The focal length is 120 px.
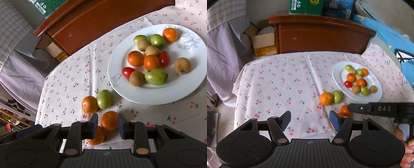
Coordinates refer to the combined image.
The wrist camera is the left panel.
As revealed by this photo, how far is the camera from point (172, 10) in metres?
0.267

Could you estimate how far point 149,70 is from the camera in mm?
180

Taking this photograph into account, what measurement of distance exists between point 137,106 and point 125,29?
0.828 feet

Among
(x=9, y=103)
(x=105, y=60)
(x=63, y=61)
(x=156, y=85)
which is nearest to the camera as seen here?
(x=156, y=85)

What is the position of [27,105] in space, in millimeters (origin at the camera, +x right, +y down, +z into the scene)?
(-506, 137, 683)

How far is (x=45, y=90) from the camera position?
1.346 feet

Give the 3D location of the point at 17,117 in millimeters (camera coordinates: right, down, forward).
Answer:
(-665, 252, 736)

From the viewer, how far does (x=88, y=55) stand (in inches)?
14.33

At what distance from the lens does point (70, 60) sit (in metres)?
0.414

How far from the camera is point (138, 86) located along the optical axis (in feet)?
0.645

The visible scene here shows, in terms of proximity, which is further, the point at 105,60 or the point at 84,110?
the point at 105,60

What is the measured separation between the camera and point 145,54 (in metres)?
0.213

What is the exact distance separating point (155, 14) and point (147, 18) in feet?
0.103

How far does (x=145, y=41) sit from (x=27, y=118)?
3.019 ft

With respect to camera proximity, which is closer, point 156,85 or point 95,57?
point 156,85

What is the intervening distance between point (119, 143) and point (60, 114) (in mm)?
185

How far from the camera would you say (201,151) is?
0.043 meters
